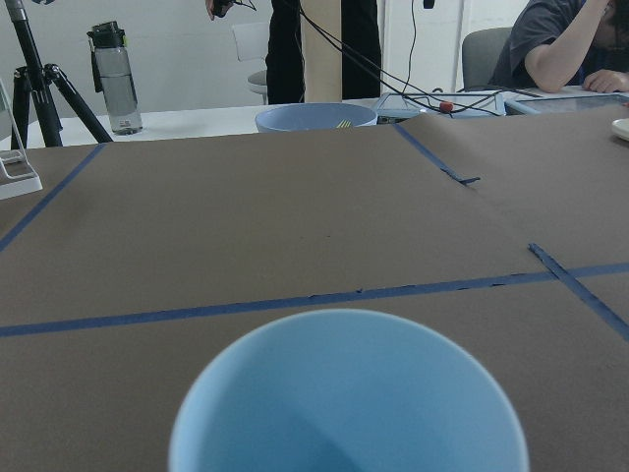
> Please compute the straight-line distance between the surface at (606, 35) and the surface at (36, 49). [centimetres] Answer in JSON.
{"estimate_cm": 141.3}
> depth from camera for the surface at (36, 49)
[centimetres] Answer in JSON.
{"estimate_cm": 68.8}
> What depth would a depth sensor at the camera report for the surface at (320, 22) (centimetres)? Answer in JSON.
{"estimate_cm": 110.9}
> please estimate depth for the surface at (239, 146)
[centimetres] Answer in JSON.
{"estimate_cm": 58.6}
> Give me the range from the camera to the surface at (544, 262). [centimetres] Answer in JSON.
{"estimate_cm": 31.9}
